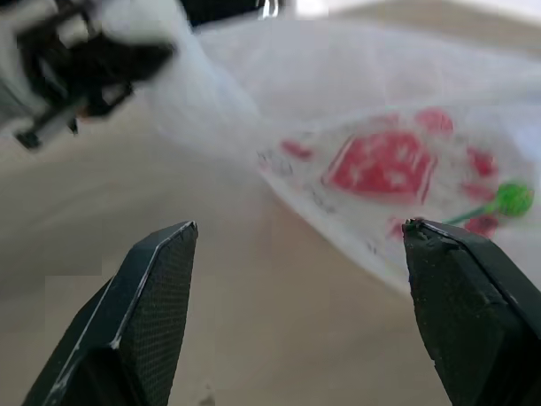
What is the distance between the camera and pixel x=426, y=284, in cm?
8cm.
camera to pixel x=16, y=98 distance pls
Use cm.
23cm.
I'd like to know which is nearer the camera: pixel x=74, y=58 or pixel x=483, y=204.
Pixel x=74, y=58.
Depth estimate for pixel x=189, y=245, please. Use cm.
9cm.
